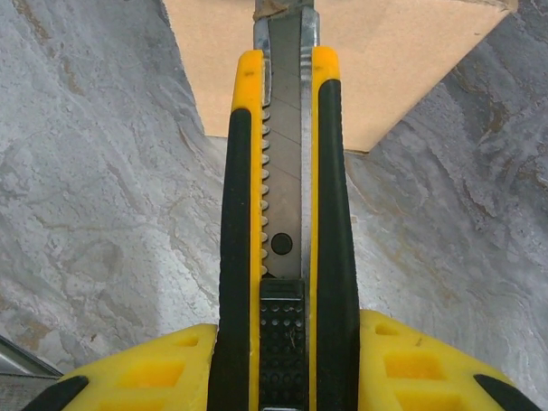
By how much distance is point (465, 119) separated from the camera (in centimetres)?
30.9

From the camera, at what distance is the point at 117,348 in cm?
24.0

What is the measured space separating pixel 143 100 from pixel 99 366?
0.806 ft

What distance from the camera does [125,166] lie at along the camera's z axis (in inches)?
10.33

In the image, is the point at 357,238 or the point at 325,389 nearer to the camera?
the point at 325,389

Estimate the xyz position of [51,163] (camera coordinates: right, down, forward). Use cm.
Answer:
(-16.2, -3.1, 25.6)

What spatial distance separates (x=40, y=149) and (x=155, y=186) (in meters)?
0.087

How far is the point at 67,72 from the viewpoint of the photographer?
0.269m

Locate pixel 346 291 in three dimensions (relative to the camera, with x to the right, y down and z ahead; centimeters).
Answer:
(1.6, 1.9, 7.7)

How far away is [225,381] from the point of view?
75mm

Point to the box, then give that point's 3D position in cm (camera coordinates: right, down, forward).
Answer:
[400, 58], at (5.6, -6.6, 15.6)

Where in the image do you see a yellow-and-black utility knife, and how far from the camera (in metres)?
(287,211), 0.085 metres

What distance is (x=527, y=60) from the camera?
329mm

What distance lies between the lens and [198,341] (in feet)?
0.246

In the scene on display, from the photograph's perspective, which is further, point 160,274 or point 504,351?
point 504,351

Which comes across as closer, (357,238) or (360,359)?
(360,359)

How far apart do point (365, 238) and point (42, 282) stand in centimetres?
23.5

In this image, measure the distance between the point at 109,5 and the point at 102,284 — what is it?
22.2 centimetres

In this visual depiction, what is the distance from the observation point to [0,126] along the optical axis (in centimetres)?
25.5
